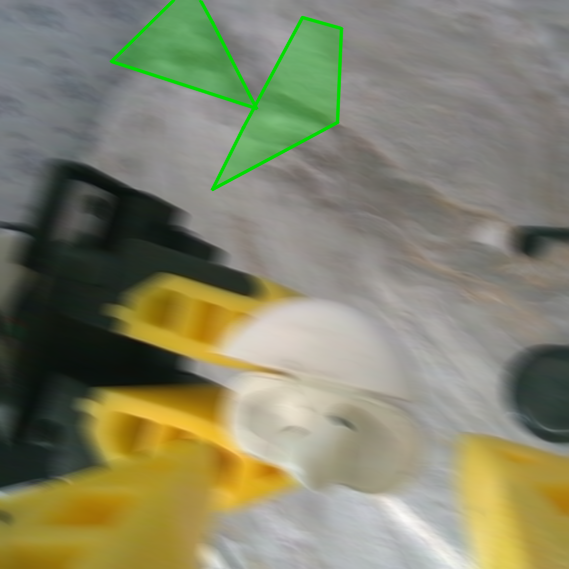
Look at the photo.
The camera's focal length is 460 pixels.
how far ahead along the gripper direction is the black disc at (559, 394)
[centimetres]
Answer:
11.5
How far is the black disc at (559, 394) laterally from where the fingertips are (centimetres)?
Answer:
11.3 to the right
